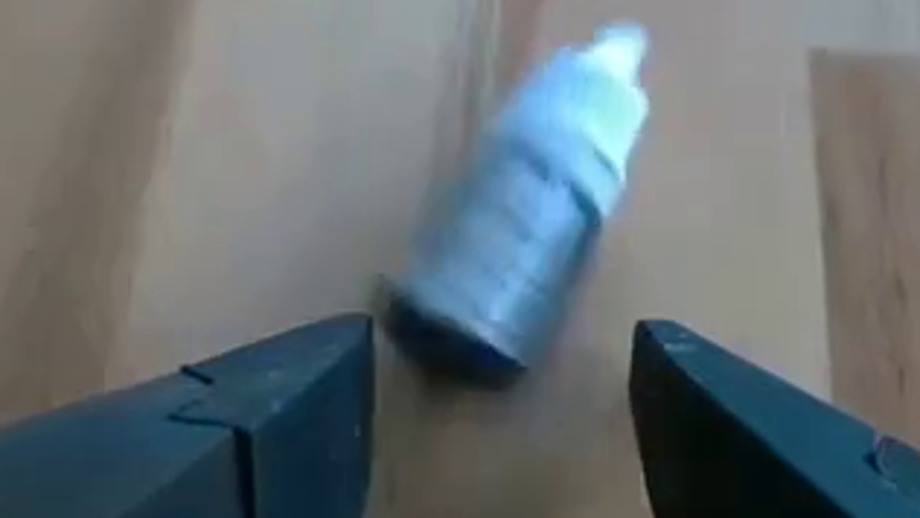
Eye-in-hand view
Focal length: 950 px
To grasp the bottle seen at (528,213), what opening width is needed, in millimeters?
About 18 millimeters across.
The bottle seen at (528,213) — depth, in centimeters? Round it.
Its depth is about 11 centimeters.
